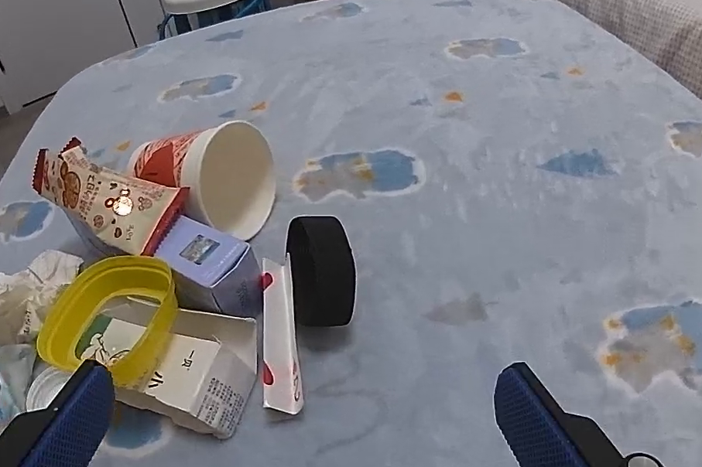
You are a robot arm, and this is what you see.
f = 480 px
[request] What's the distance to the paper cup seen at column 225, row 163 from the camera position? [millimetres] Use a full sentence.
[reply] The z-distance from the camera to the paper cup seen at column 225, row 163 is 268 mm.
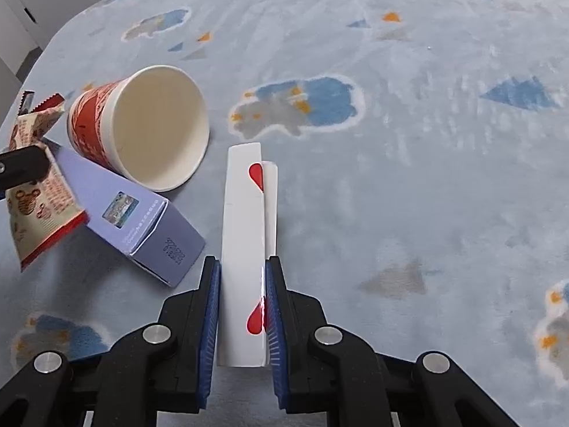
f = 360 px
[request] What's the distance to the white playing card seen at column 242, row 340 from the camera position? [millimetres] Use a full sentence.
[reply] The z-distance from the camera to the white playing card seen at column 242, row 340 is 108 mm.
